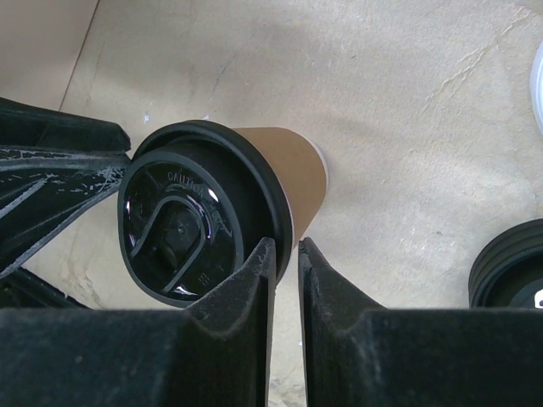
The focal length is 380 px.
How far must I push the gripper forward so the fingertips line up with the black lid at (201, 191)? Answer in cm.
1.4 cm

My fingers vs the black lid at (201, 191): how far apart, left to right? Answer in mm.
33 mm left

